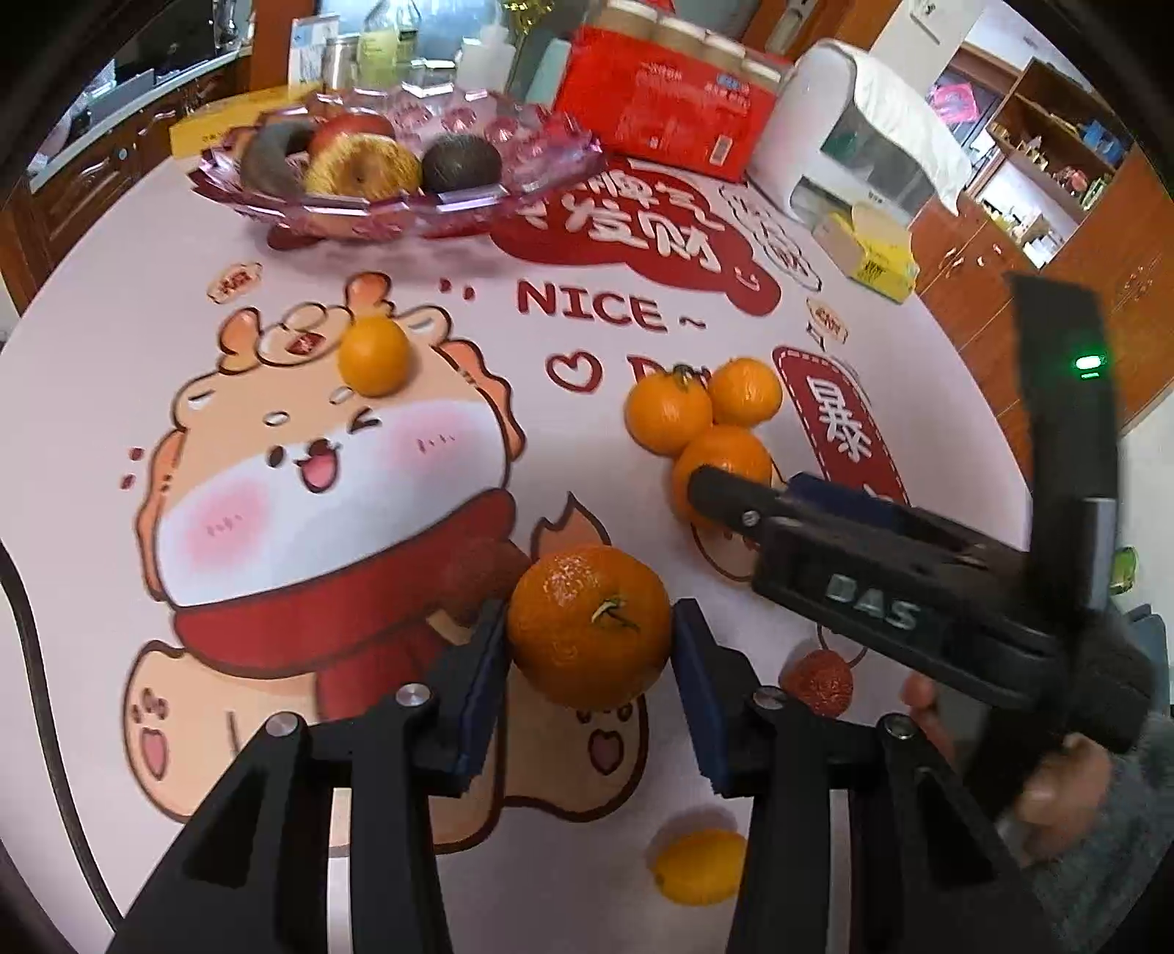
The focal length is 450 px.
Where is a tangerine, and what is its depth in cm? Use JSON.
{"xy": [588, 617], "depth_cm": 10.5}
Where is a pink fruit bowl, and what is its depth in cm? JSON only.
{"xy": [544, 147], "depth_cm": 26.3}
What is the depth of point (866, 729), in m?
0.070
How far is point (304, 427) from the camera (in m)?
0.162
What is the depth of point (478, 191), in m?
0.161
